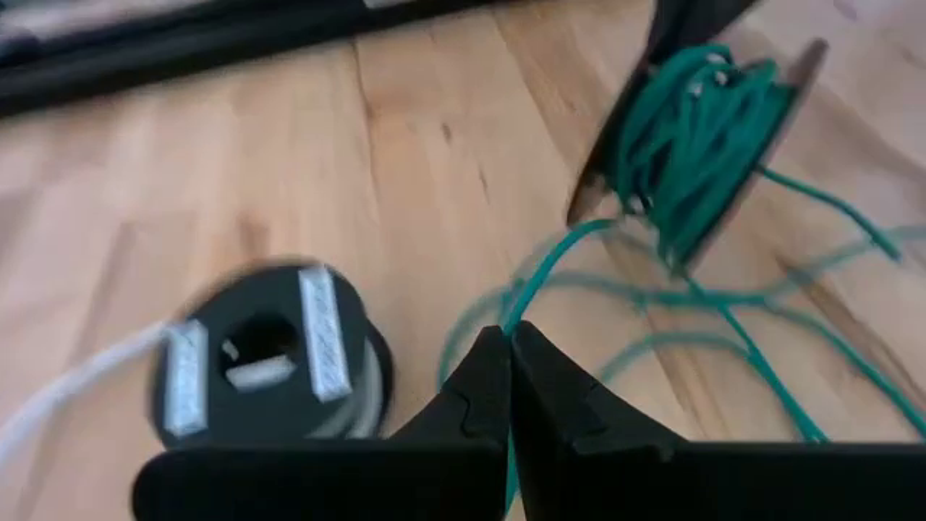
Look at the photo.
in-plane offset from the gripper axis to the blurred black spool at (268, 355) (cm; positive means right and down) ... -7, 2
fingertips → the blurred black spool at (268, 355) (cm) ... 8
